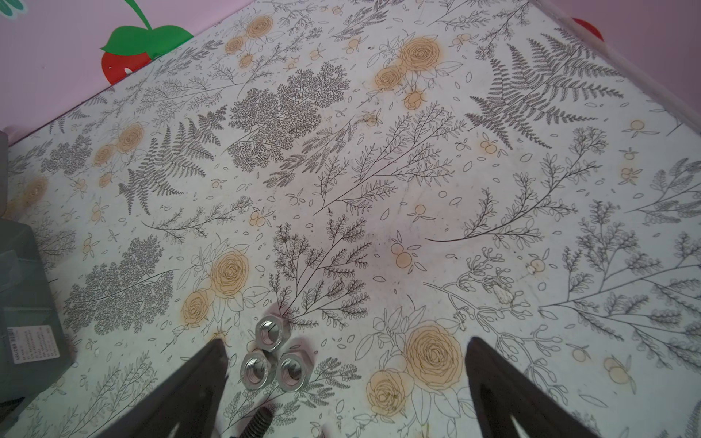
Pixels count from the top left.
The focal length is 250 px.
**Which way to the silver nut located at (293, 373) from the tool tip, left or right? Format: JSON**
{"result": "left"}

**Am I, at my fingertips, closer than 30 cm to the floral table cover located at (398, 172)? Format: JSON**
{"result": true}

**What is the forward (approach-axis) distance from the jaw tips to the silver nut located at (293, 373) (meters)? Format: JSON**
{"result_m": 0.055}

